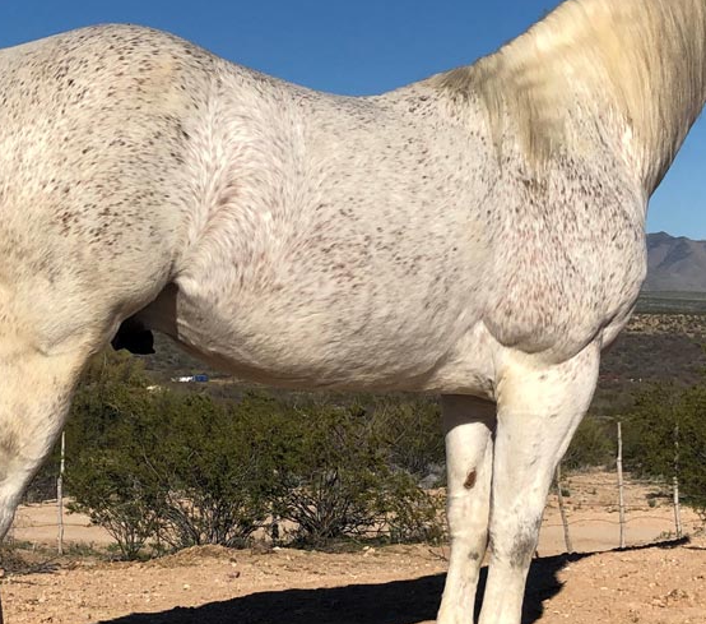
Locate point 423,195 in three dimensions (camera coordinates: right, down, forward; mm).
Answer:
(238, -389, 3219)

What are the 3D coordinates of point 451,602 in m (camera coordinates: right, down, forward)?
(0.41, 1.22, 3.98)

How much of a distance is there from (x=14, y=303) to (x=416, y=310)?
4.19 feet

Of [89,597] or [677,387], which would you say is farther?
[677,387]

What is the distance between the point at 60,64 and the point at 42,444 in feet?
3.83

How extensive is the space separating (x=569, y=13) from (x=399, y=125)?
1018 mm

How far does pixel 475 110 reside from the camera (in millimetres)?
3499

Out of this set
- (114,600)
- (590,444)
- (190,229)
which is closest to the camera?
(190,229)

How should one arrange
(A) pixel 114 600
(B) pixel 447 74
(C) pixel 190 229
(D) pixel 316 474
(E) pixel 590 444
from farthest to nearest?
1. (E) pixel 590 444
2. (D) pixel 316 474
3. (A) pixel 114 600
4. (B) pixel 447 74
5. (C) pixel 190 229

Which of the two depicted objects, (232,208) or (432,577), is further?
(432,577)

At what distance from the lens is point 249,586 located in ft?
20.9

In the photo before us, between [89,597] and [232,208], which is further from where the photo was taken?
[89,597]

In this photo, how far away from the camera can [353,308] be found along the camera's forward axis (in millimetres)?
3132

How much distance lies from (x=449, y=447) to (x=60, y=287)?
1.85m

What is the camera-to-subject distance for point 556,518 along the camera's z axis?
18060 mm

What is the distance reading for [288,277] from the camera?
3.04m

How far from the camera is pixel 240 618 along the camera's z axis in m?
5.36

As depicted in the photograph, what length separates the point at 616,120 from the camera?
12.4ft

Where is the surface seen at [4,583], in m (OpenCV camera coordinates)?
(-2.19, 1.71, 6.01)

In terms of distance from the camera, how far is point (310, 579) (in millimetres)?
6740

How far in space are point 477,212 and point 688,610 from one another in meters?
2.87

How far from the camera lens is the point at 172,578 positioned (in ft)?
21.8

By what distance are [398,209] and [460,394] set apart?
3.57 ft
